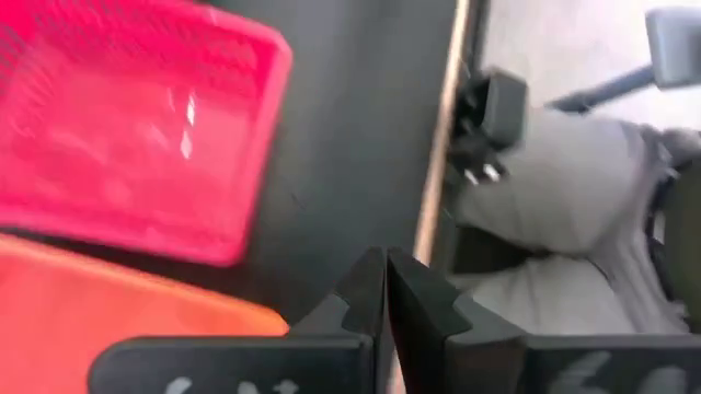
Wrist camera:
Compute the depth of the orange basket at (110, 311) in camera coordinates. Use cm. Depth: 19.6 centimeters.
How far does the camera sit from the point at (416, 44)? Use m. Depth: 0.264 meters.
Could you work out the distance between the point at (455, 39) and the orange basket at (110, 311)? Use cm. ~29.5 centimeters
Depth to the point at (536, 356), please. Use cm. The point at (536, 356) sits about 3.5 centimeters away.
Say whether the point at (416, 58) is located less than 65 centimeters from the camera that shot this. Yes
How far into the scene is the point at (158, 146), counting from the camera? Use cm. 21.2 centimeters, roughly.
